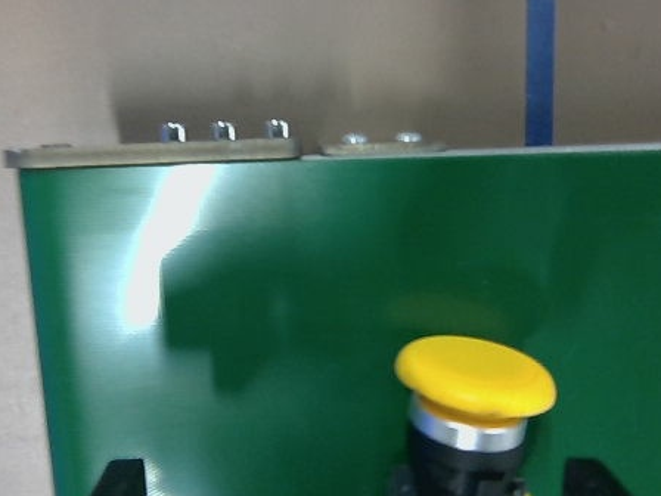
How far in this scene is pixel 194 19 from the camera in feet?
0.792

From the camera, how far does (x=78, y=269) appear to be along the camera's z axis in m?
0.188

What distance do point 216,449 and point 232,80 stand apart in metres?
0.128

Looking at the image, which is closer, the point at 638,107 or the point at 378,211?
the point at 378,211

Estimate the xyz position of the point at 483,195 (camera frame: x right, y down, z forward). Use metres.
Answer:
(0.041, -0.014, 0.187)

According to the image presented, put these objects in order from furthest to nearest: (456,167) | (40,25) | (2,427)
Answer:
(2,427) → (40,25) → (456,167)

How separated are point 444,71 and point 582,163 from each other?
7.8cm

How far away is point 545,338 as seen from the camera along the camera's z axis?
0.196 metres

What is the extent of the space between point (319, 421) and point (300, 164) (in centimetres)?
7.4

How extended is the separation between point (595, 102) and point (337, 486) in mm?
161

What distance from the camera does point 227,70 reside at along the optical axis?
24.5 cm

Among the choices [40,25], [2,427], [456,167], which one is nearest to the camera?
[456,167]

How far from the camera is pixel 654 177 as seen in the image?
0.187 meters

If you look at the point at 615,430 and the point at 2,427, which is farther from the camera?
the point at 2,427

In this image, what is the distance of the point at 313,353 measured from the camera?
0.640 feet

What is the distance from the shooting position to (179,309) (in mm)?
191

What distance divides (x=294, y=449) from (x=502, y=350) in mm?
66

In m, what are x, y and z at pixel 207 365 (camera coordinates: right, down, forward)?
(-0.035, 0.033, 0.195)

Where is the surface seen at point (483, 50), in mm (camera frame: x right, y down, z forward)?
(55, -71, 245)

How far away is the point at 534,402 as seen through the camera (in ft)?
0.616

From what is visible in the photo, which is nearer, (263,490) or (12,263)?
(263,490)

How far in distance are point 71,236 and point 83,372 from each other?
39mm

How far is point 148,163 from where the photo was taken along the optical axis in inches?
7.17
